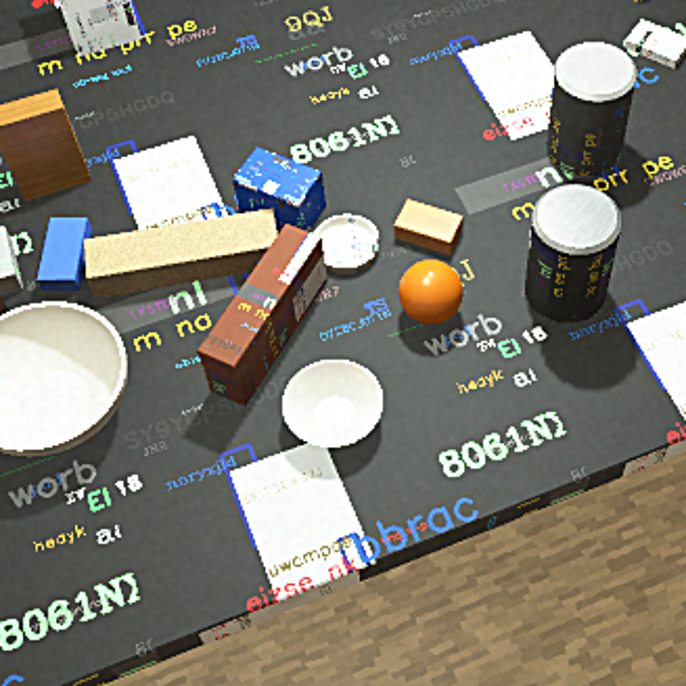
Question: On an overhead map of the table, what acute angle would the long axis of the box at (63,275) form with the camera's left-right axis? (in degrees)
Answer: About 88°

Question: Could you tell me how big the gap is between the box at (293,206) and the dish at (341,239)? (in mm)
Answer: About 10 mm

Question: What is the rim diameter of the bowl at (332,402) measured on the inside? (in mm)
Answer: About 80 mm

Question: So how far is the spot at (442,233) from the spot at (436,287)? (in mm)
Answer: About 91 mm

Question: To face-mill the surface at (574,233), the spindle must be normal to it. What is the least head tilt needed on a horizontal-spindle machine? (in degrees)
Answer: About 90°

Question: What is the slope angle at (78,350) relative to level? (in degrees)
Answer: About 35°

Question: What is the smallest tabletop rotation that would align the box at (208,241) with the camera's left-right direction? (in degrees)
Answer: About 10°

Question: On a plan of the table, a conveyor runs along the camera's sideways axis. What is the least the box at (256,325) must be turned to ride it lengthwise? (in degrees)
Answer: About 62°

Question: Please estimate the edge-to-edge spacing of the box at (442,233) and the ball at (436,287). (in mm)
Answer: About 36 mm

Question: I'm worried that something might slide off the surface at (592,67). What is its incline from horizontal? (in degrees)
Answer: About 0°

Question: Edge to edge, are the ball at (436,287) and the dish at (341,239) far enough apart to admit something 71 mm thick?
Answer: No

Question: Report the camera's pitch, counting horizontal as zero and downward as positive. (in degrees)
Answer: About 57°

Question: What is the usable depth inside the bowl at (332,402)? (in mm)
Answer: About 22 mm

